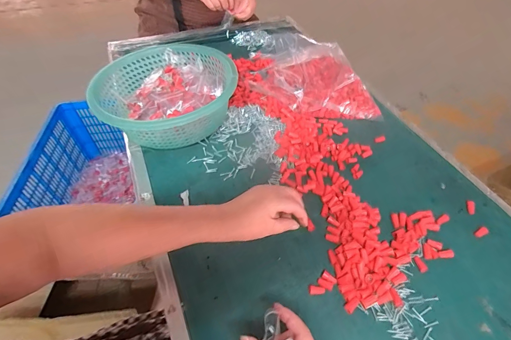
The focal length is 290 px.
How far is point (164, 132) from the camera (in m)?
0.544
